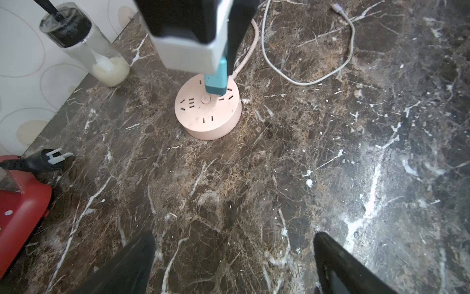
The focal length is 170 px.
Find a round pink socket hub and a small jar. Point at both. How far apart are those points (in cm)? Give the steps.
Round pink socket hub: pixel (208, 113), depth ~ 23.7 cm
Small jar: pixel (79, 37), depth ~ 25.4 cm
Gap across the image ~ 23.2 cm
Depth gap = 25.4 - 23.7 = 1.7 cm
Total distance = sqrt(gap across the image**2 + depth gap**2) = sqrt(23.2**2 + 1.7**2) = 23.3 cm
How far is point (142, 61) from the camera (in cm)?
34.6
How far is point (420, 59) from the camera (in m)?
0.241
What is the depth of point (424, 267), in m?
0.165
